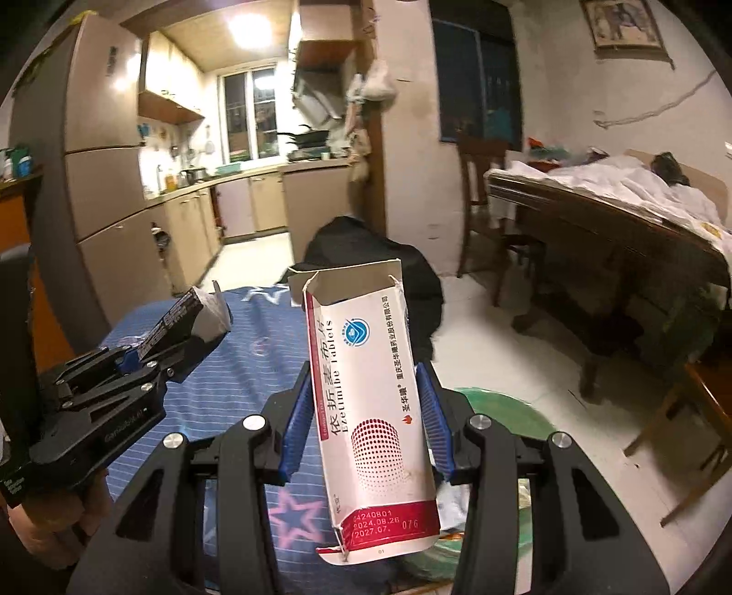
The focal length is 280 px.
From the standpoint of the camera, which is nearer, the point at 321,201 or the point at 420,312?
the point at 420,312

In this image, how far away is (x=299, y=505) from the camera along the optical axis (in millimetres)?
216

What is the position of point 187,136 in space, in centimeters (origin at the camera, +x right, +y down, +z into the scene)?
(-223.0, -205.3, 247.2)

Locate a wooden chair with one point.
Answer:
(485, 202)

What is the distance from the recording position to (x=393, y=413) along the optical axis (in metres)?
0.103

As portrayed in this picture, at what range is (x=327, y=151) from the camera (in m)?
1.985

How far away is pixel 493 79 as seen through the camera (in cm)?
132.8

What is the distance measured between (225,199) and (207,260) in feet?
3.117

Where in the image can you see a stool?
(715, 392)

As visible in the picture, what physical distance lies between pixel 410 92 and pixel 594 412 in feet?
5.730

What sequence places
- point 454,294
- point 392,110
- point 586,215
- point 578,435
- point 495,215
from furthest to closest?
point 454,294 → point 392,110 → point 495,215 → point 578,435 → point 586,215

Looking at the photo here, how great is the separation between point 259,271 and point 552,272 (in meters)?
2.122

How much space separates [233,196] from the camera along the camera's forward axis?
273.2 centimetres

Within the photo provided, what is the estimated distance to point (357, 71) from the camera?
4.082ft

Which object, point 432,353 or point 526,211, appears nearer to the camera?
point 526,211

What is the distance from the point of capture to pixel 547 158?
1381 millimetres

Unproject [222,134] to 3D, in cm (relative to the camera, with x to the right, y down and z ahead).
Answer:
(-183.5, -212.1, 271.1)

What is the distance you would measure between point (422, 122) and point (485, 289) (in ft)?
3.468

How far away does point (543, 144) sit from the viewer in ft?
4.918

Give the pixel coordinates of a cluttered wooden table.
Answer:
(618, 220)
